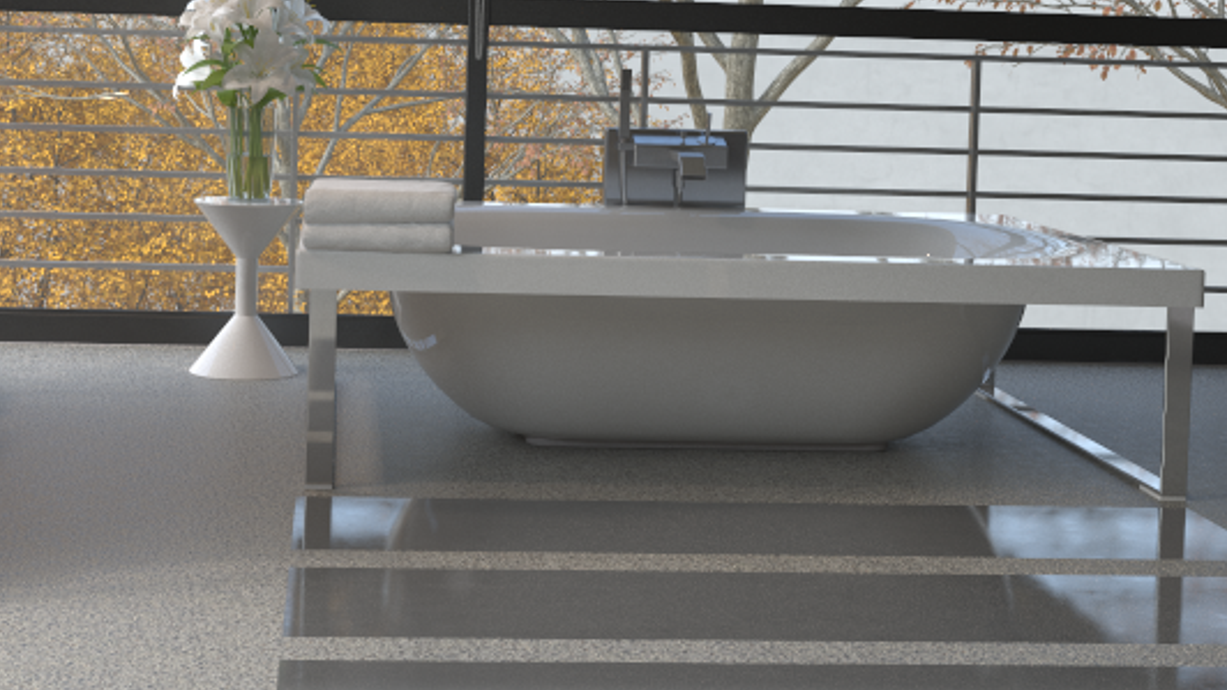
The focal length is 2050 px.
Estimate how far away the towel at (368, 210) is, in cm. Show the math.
Edge pixels: (302, 213), (453, 217)
True size ≈ 32.5 cm
Size in the image = sqrt((453 - 302)^2 + (217 - 213)^2) = 151 px
Depth = focal length * true size / size in the image = 2050 * 32.5 / 151 = 441.2 cm
